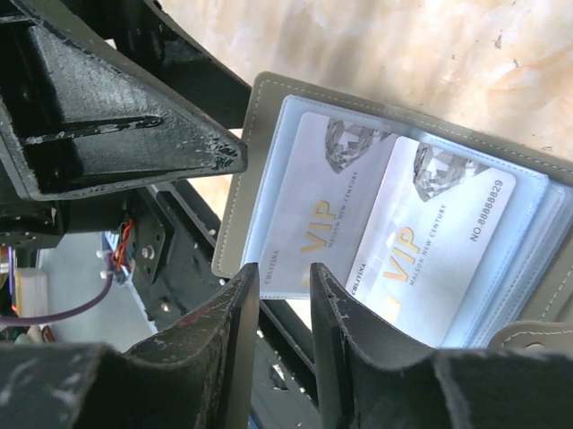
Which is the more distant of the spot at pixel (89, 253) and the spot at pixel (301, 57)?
spot at pixel (89, 253)
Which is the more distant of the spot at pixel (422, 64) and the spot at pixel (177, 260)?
spot at pixel (177, 260)
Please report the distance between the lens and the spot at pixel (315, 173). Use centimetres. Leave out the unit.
16.9
